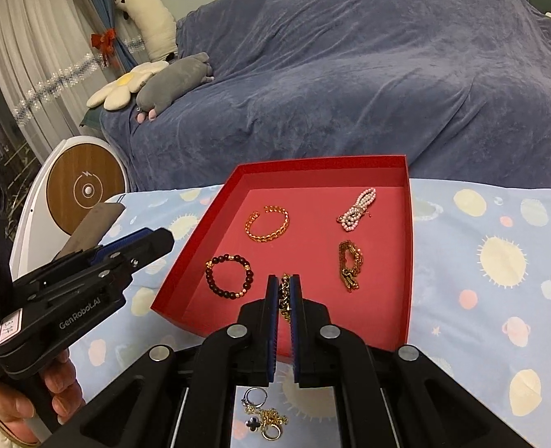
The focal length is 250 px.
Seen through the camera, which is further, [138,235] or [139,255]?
[138,235]

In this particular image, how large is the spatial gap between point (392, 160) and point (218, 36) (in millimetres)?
1371

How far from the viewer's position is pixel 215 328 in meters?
0.252

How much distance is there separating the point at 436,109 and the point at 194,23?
4.704 feet

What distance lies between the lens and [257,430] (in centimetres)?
16.8

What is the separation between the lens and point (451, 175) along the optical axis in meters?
0.600

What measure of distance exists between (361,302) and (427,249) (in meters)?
0.093

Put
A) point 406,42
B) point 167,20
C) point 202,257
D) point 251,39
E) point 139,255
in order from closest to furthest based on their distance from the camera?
1. point 139,255
2. point 202,257
3. point 406,42
4. point 251,39
5. point 167,20

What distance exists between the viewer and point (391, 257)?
0.796 feet

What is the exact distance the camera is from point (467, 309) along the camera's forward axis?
0.577 ft

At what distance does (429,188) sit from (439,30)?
0.906m

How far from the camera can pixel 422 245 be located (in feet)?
0.787

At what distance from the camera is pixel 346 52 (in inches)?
31.16

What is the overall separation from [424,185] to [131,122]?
1.277 m

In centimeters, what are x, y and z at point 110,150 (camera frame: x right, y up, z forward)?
(-82.7, 35.7, 103.0)

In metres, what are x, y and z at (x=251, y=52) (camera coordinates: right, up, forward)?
(-0.124, 0.821, 1.011)

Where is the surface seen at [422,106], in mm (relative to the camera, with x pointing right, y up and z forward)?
(398, 319, 550)

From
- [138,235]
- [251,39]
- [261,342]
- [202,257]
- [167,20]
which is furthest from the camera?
[167,20]

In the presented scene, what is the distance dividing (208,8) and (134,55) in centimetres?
69.9

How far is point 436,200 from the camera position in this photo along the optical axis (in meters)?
0.272

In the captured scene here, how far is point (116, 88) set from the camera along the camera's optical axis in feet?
3.318

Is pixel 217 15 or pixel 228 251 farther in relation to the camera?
pixel 217 15

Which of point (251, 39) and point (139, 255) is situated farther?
point (251, 39)
